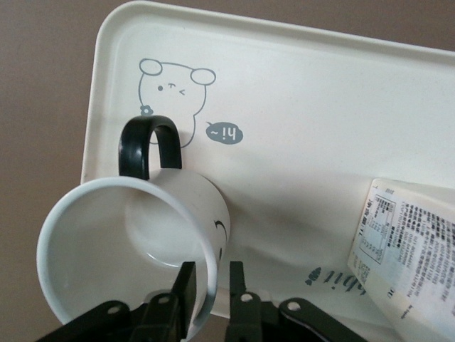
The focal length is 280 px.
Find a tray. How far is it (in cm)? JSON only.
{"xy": [291, 114], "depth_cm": 20.0}
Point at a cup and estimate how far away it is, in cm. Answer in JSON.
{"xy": [117, 238], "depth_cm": 19.7}
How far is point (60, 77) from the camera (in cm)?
21.7
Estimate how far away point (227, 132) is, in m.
0.207
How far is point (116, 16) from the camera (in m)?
0.197
